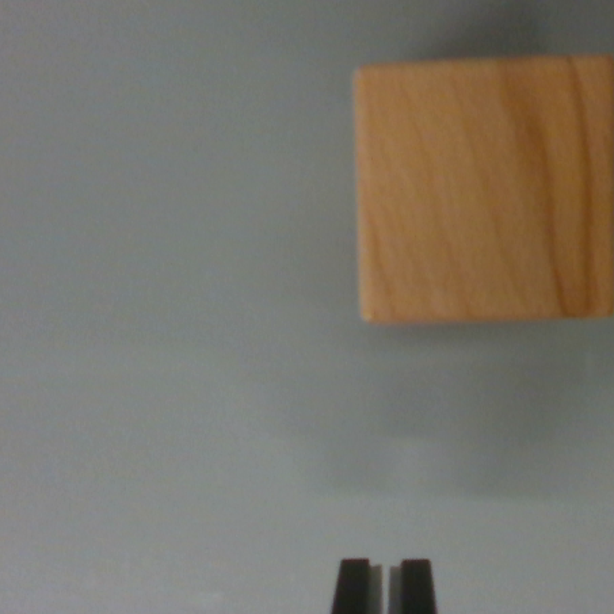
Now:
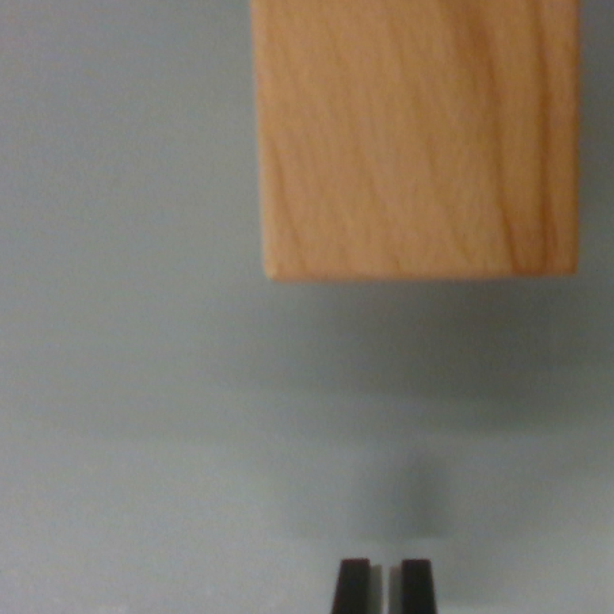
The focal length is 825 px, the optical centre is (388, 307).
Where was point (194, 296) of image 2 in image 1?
[282, 329]
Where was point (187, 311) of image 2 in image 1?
[276, 342]
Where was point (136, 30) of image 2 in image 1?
[237, 109]
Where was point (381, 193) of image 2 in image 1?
[456, 254]
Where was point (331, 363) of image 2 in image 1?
[397, 386]
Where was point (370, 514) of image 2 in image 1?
[429, 514]
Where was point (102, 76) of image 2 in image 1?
[208, 147]
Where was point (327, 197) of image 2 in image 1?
[413, 257]
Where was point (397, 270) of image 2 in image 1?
[469, 315]
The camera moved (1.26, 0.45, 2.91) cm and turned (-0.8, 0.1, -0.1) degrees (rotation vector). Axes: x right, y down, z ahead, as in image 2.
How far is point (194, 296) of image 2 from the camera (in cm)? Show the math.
Match in image 1: (282, 329)
Lens distortion: small
Without the rotation = (282, 329) rotated by (0.8, -0.1, 0.1) degrees = (281, 317)
Shift in x = 281 − 194 = 87 px
Pixels from centre = 281 − 388 = -107 px
Depth = (focal length × move right − pixels from centre × move ahead) / shift = (825 × 1.26 − (-107) × 2.91) / 87 = (1039.5 − (-311.37)) / 87 = 1350.87 / 87 = 15.5 cm
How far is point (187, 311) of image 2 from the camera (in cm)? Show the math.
Match in image 1: (276, 342)
Lens distortion: small
Without the rotation = (276, 342) rotated by (0.8, -0.1, 0.1) degrees = (275, 330)
Shift in x = 275 − 187 = 88 px
Pixels from centre = 275 − 388 = -113 px
Depth = (focal length × move right − pixels from centre × move ahead) / shift = (825 × 1.26 − (-113) × 2.91) / 88 = (1039.5 − (-328.83)) / 88 = 1368.33 / 88 = 15.5 cm
